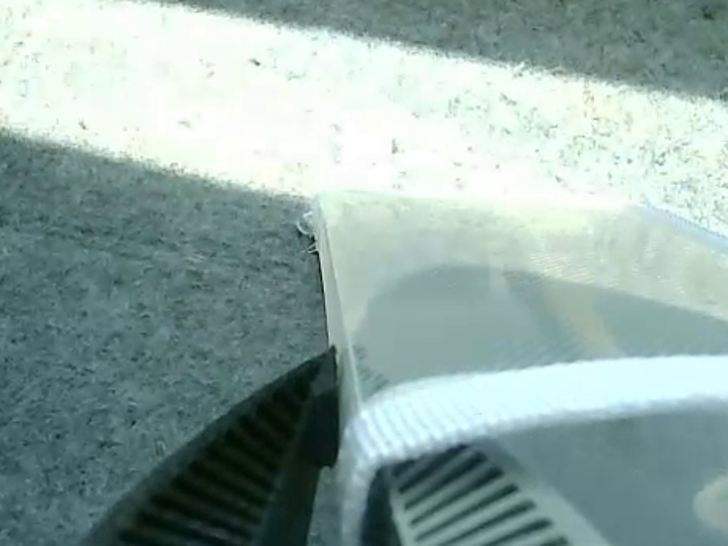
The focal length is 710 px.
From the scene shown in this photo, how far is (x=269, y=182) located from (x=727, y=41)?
211 mm

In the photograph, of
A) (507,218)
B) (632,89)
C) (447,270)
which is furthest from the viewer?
(632,89)

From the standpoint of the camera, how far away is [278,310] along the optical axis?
0.285 metres

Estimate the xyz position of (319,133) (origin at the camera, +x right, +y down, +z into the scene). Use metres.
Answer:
(-0.019, -0.060, 0.304)

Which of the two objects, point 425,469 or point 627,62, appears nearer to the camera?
point 425,469

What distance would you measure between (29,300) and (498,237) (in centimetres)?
18.7

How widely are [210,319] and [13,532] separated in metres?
0.104

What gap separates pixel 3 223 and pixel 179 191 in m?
0.072

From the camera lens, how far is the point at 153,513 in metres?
0.091

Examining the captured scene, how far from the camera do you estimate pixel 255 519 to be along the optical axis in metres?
0.092

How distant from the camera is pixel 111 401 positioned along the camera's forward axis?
276 millimetres

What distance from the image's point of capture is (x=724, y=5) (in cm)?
32.0

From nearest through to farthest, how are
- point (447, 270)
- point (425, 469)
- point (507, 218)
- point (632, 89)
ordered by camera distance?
point (425, 469), point (447, 270), point (507, 218), point (632, 89)

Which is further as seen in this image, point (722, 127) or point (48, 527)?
point (722, 127)

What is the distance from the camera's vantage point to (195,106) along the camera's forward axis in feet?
1.007

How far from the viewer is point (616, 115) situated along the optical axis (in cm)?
30.7

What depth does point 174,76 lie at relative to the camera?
311 mm

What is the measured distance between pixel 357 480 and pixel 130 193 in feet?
0.745

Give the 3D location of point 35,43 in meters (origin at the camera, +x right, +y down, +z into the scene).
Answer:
(-0.144, -0.101, 0.315)

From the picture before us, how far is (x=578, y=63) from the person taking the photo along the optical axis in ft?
1.027

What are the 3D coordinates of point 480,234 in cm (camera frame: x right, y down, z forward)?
(4.5, -1.5, 27.5)

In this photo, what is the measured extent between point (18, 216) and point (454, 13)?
0.206m

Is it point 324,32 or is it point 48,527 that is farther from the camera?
point 324,32
